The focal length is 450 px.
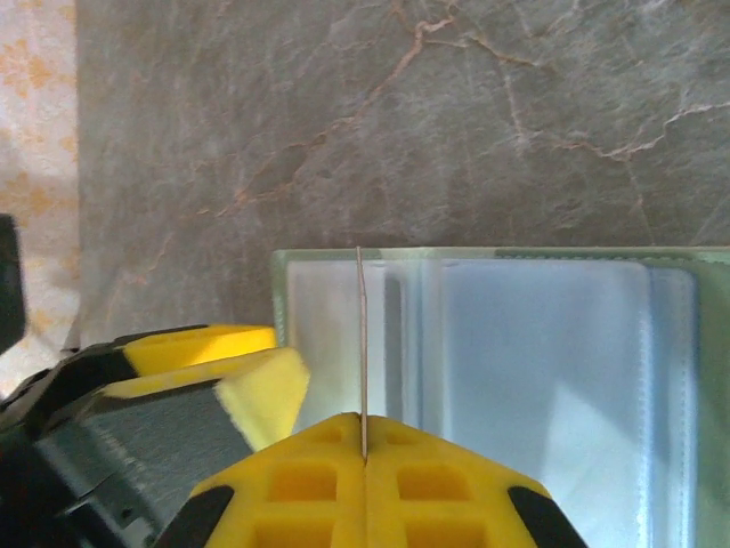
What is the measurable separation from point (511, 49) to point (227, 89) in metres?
0.161

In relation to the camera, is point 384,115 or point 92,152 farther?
point 92,152

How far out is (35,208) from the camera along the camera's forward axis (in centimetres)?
50.5

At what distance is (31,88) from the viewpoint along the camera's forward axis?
486mm

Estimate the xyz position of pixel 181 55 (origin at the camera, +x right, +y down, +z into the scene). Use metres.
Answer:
(-0.114, -0.131, 0.269)

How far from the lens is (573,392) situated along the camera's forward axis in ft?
0.343

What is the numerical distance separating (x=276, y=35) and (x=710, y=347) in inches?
7.74

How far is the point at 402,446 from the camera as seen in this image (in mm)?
76

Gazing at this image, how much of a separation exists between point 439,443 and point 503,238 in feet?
0.221

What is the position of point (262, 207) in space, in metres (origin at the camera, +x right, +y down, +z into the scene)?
(-0.051, -0.030, 0.212)

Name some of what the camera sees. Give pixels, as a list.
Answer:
- credit card [364,367]

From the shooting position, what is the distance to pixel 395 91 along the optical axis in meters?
0.151

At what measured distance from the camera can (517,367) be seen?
114 mm

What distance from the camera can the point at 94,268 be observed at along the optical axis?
425 millimetres

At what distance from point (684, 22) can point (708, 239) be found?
46 millimetres

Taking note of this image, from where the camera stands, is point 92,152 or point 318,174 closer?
point 318,174

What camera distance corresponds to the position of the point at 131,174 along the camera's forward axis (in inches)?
13.34
